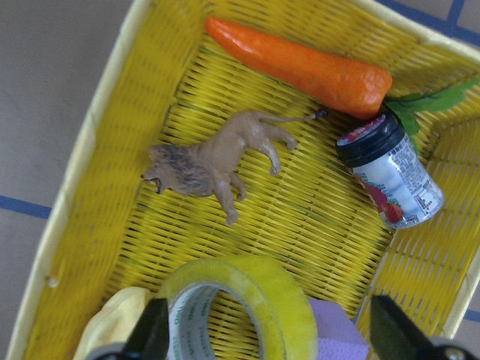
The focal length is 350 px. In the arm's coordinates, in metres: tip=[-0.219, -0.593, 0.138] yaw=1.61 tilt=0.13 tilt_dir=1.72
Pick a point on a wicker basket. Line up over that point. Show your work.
Wicker basket: at (170, 86)
Where the gripper would land: (251, 270)
Error right in the image ~ -0.048 m
Error up in the image ~ 0.120 m
Image right, in the arm's axes = (cos(yaw), sin(yaw)) = (cos(1.61), sin(1.61)) = (-0.039, 0.999)
Image up, in the arm's axes = (-sin(yaw), cos(yaw)) = (-0.999, -0.039)
Move = error right * image right + error up * image up = -0.048 * (-0.039, 0.999) + 0.120 * (-0.999, -0.039) = (-0.118, -0.053) m
Goal = tip + move = (-0.219, -0.593) + (-0.118, -0.053) = (-0.337, -0.646) m
Distance to move = sqrt((-0.118)**2 + (-0.053)**2) = 0.129 m
Lined up before the move (within 0.02 m)? 0.129 >= 0.02, so no
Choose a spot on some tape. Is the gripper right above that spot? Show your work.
Tape: at (274, 300)
Where the gripper would land: (251, 270)
Error right in the image ~ 0.011 m
Error up in the image ~ -0.016 m
Image right, in the arm's axes = (cos(yaw), sin(yaw)) = (cos(1.61), sin(1.61)) = (-0.039, 0.999)
Image up, in the arm's axes = (-sin(yaw), cos(yaw)) = (-0.999, -0.039)
Move = error right * image right + error up * image up = 0.011 * (-0.039, 0.999) + (-0.016) * (-0.999, -0.039) = (0.016, 0.012) m
Goal = tip + move = (-0.219, -0.593) + (0.016, 0.012) = (-0.203, -0.581) m
Distance to move = sqrt(0.016**2 + 0.012**2) = 0.02000 m
Lined up (within 0.02 m)? 0.02000 >= 0.02, so no
